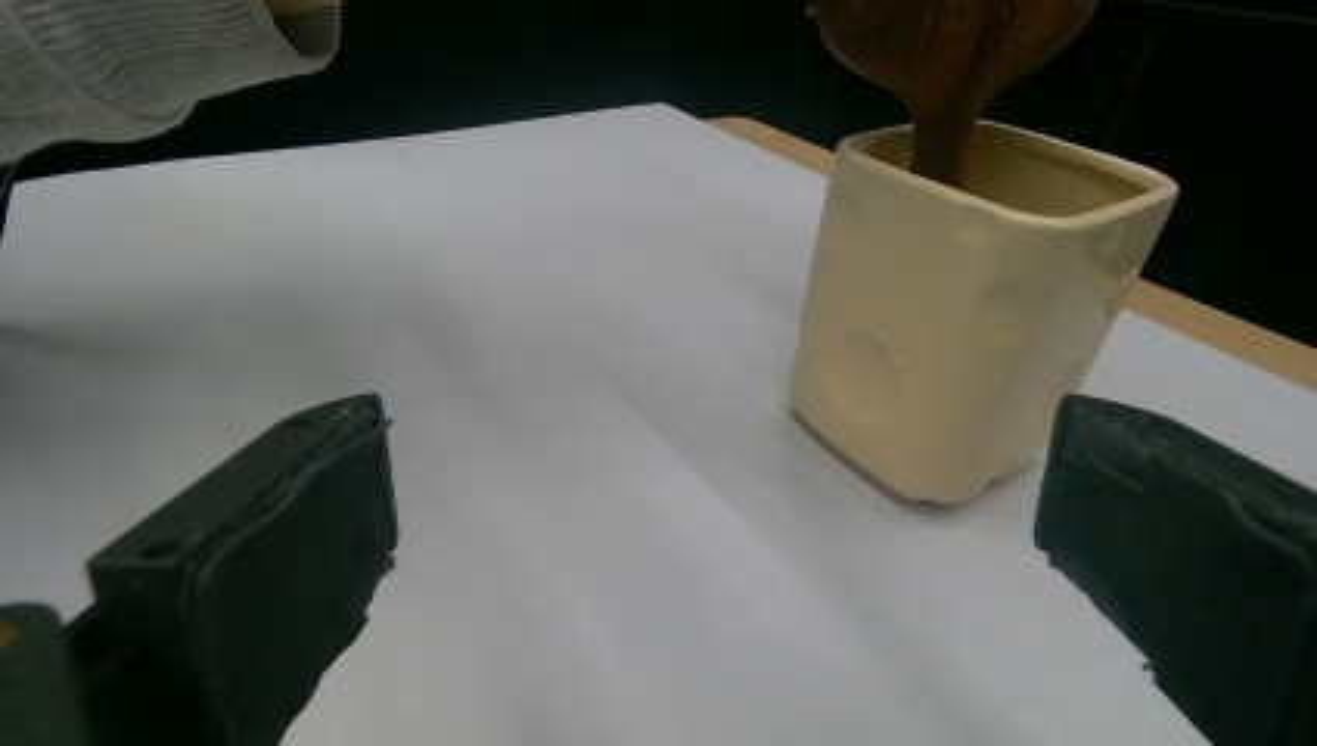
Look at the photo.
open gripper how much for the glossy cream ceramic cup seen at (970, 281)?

9.6 centimetres

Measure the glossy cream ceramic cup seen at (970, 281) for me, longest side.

13.5 centimetres

